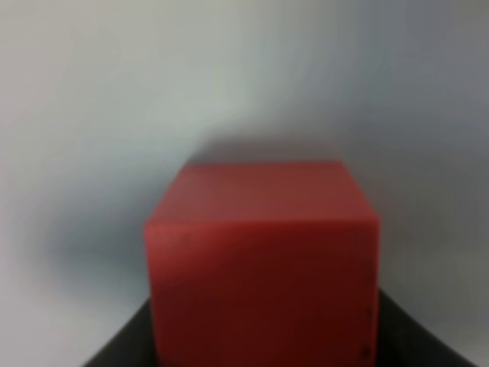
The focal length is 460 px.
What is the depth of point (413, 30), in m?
0.11
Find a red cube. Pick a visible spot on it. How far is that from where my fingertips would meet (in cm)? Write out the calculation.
Where the fingertips would meet: at (255, 300), depth ≈ 12.0 cm
Red cube: at (260, 263), depth ≈ 9.0 cm
Forward = object depth - fingertip depth = 9.0 - 12.0 = -3.0 cm
Right of the fingertips ≈ 0.0 cm
Down from the fingertips ≈ -1.5 cm
Total distance = √(forward² + right² + down²) = √((-3.0)² + 0.0² + (-1.5)²) = 3.4 cm
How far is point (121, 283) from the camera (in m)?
0.14
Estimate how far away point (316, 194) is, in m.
0.10
